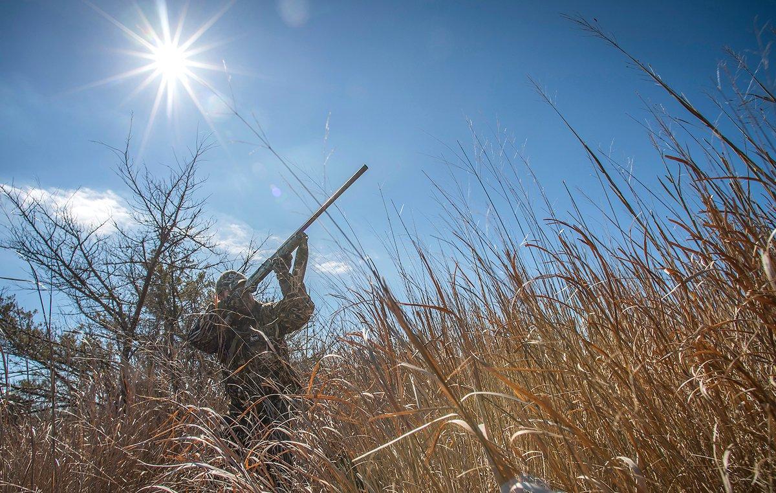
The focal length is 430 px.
The breadth of the camouflage jacket is about 0.50 m.
Measured from the camera, the camouflage jacket is 2.86 m away.
At full length, the camouflage jacket measures close to 0.72 m.
